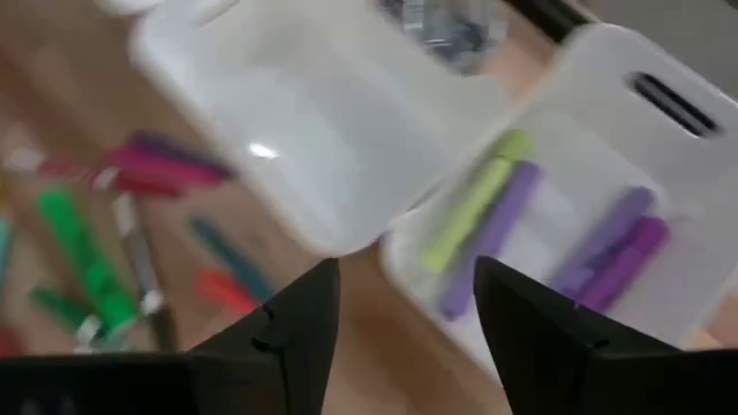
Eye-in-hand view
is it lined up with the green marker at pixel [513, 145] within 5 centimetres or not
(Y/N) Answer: N.
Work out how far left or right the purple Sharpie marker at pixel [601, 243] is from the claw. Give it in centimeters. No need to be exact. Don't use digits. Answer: Fourteen centimetres right.
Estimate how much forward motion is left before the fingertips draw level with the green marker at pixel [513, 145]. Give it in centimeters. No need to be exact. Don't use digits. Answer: Sixteen centimetres.
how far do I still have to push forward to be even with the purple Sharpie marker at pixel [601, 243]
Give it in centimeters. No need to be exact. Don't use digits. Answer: Thirteen centimetres.
